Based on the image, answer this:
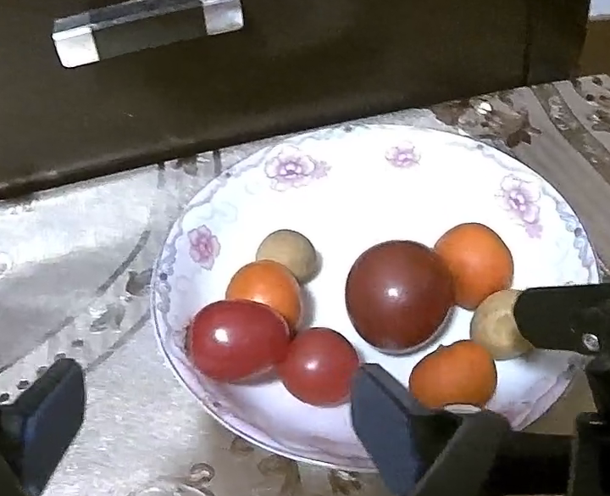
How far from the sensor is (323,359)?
0.716 feet

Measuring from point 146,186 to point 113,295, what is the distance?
73 millimetres

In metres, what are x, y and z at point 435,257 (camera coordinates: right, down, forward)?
(0.049, 0.004, 0.232)

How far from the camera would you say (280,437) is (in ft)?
0.651

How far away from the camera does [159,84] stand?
0.311 metres

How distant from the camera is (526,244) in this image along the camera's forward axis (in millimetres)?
267

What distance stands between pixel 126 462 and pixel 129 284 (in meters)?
0.093

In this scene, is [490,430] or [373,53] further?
[373,53]

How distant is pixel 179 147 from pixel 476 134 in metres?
0.168

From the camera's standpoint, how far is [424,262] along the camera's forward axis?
22.7 centimetres

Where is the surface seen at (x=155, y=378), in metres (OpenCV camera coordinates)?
(-0.061, 0.054, 0.250)

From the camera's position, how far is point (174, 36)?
0.279 metres

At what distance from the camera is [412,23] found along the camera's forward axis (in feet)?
1.073

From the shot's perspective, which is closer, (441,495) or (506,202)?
(441,495)

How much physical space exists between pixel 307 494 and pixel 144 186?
18.9 centimetres

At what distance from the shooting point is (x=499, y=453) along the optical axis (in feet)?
0.293

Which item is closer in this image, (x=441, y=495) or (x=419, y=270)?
(x=441, y=495)
